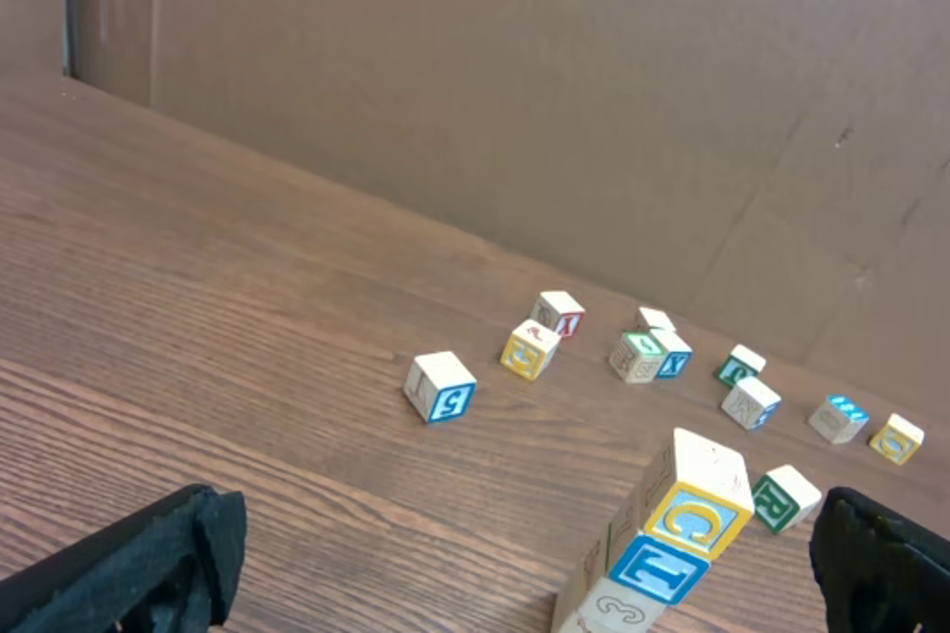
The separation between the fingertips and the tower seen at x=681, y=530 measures 136 mm.
